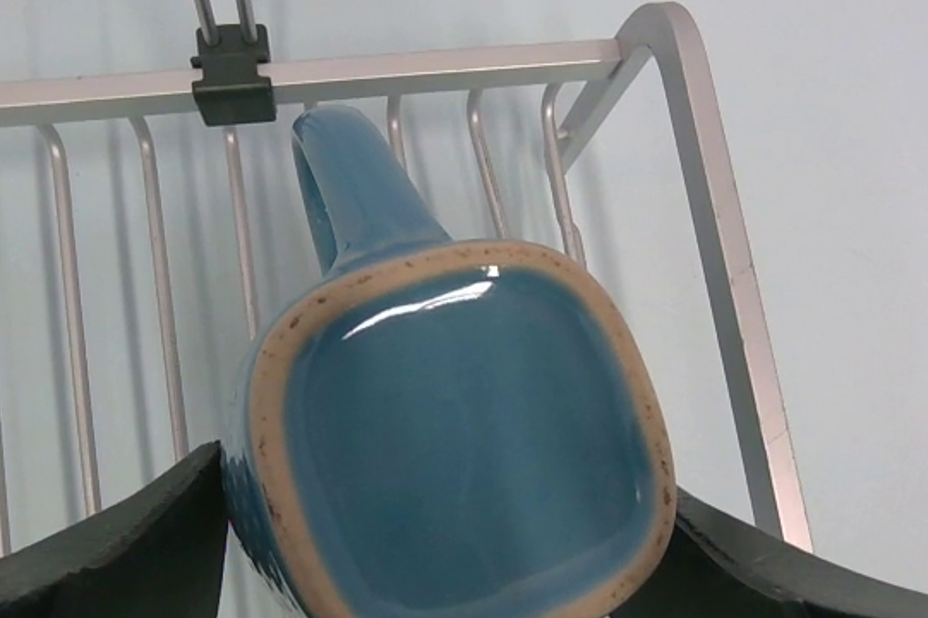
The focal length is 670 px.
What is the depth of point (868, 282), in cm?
25.5
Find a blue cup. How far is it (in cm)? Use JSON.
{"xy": [451, 467], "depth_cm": 8.6}
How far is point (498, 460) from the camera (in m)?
0.087
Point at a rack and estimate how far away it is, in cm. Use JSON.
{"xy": [661, 30], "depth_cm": 16.0}
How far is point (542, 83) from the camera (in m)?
0.184
